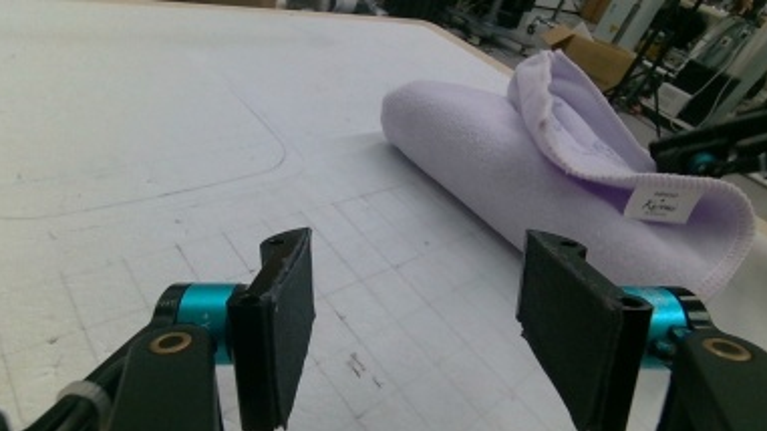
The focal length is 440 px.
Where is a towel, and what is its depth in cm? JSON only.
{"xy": [532, 152], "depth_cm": 21.8}
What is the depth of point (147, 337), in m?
0.07
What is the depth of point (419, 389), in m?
0.16
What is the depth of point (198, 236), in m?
0.18
